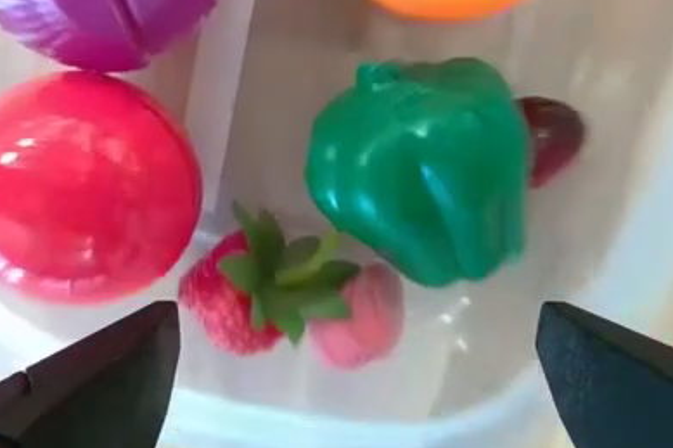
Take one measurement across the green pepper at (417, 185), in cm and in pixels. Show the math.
True span ≈ 4.7 cm
Edges: (417, 63), (417, 282)
Span in pixels = 282 − 63 = 219 px
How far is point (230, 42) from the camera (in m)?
0.140
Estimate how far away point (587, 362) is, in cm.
9.1
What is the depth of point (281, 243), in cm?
15.0
